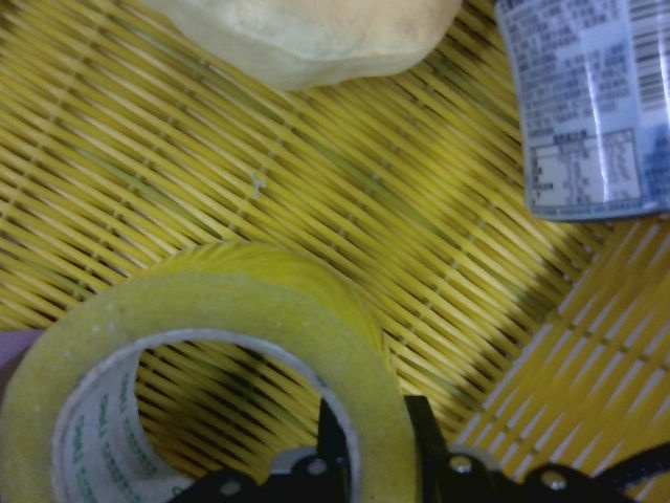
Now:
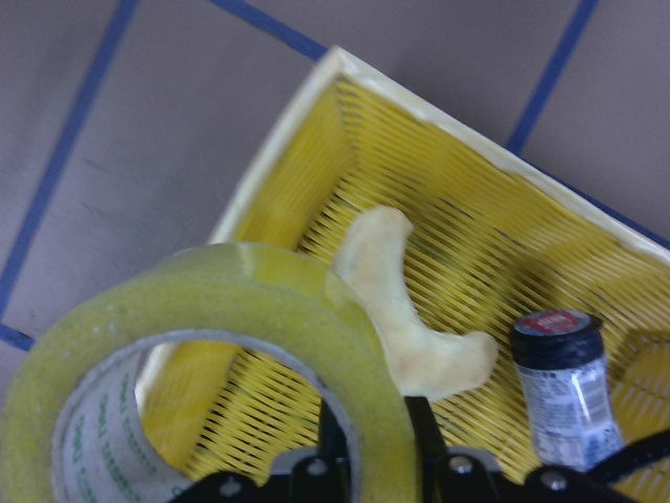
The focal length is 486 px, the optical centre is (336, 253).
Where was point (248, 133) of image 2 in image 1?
out of view
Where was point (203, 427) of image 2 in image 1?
out of view
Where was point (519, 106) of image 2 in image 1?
out of view
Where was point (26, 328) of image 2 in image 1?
out of view
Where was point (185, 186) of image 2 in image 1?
out of view
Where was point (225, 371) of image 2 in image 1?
out of view
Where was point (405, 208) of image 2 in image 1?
out of view
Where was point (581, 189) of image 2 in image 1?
out of view
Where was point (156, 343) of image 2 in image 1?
moved
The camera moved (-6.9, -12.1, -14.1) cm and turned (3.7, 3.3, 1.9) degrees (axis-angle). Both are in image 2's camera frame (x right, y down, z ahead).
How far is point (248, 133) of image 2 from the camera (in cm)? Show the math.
Same point in image 1: out of view, so can't triangulate
Depth ≈ 28.6 cm
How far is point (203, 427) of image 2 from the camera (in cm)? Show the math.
Same point in image 1: out of view, so can't triangulate
Depth ≈ 29.9 cm
